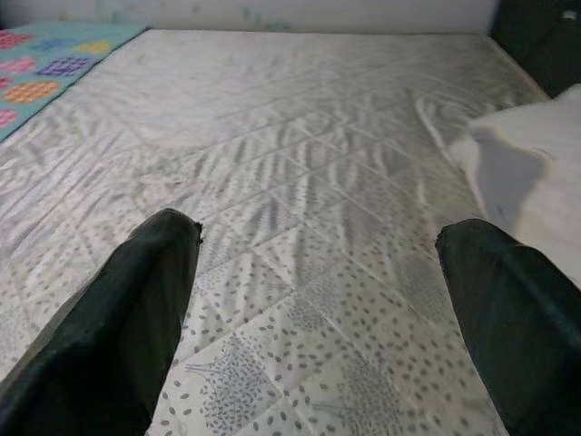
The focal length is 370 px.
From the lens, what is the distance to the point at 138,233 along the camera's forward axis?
8.1cm

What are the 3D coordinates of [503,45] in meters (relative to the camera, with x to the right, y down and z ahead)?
(0.654, -0.520, 1.142)

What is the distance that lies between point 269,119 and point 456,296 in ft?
2.605

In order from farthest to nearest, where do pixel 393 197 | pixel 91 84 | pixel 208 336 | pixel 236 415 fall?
pixel 91 84 > pixel 393 197 > pixel 208 336 > pixel 236 415

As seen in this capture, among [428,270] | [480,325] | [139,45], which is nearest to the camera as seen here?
[480,325]

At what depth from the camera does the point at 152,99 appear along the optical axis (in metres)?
0.936

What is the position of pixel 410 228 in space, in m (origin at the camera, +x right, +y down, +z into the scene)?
(0.189, 0.022, 0.586)

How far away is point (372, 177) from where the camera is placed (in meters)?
0.685

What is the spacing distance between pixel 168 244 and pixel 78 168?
74.8 centimetres

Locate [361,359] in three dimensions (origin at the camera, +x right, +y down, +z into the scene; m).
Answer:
(0.080, 0.166, 0.424)

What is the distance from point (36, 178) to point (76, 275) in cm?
29.3

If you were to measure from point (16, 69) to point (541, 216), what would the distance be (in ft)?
4.410

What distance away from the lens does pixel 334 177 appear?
2.245ft

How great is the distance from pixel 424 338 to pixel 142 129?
0.707 metres

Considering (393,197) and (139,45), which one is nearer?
(393,197)

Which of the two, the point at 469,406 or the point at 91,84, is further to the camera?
the point at 91,84

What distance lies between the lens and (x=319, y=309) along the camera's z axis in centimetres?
47.3

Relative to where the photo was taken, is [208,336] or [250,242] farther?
[250,242]

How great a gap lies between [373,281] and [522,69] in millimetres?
888

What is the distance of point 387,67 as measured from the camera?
107.3 centimetres

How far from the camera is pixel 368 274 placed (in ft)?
1.691

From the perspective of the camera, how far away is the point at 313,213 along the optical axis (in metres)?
0.611

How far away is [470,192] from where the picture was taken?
0.656m
